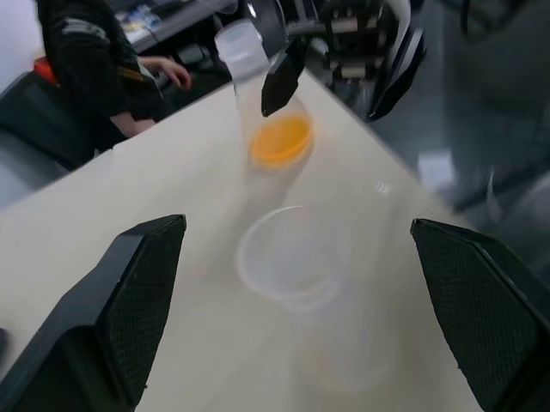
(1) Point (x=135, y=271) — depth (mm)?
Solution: 66 mm
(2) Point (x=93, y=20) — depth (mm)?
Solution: 934 mm
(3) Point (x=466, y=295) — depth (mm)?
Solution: 75 mm
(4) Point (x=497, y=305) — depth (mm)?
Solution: 65 mm
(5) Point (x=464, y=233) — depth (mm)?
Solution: 81 mm
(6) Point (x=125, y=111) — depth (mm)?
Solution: 995 mm
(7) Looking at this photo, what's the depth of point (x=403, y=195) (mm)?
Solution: 368 mm
